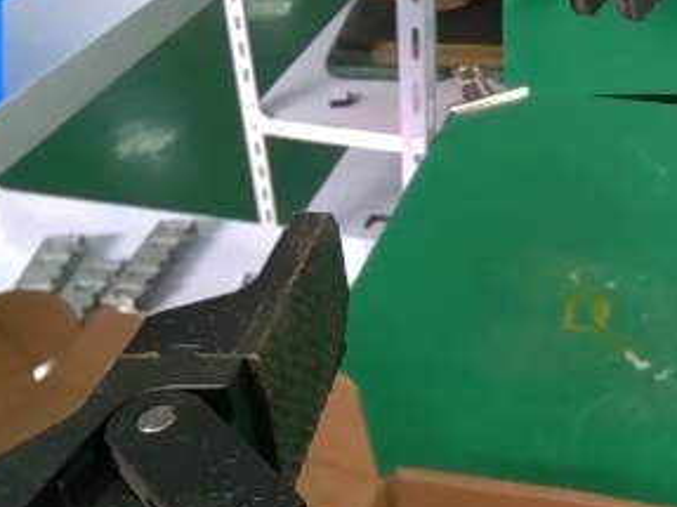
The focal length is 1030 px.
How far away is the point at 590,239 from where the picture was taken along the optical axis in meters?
0.771

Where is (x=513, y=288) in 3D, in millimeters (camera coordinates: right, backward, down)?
(126, -739, 26)

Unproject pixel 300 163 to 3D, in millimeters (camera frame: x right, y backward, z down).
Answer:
(-71, -2316, -197)

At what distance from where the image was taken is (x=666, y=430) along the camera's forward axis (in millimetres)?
613

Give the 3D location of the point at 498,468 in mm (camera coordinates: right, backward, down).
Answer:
(95, -611, 126)

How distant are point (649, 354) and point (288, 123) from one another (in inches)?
40.21

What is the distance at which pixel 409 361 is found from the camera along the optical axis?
69.7cm

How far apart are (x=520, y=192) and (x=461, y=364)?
202 mm

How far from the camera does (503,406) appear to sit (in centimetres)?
65.1

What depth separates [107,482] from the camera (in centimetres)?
11.6

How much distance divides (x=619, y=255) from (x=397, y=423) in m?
0.219

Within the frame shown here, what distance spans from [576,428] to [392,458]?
11.2cm

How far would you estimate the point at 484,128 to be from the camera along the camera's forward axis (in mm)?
914

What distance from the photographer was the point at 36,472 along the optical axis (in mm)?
112

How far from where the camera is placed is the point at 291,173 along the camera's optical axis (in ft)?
7.497

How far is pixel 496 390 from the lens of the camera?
664mm
